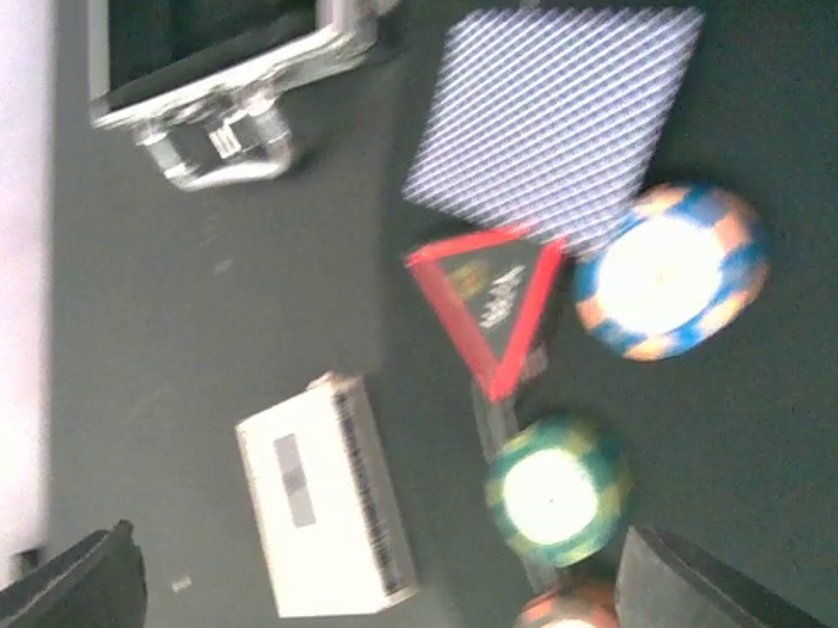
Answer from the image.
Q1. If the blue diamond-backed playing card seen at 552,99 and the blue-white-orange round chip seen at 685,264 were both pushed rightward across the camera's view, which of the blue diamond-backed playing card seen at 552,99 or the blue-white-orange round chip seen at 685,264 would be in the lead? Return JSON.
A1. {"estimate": "the blue-white-orange round chip"}

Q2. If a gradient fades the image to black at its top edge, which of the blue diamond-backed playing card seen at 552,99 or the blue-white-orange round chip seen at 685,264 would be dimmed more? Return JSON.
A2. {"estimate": "the blue diamond-backed playing card"}

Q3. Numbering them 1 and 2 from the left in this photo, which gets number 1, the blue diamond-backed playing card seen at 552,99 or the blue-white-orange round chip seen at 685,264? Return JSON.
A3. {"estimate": "the blue diamond-backed playing card"}

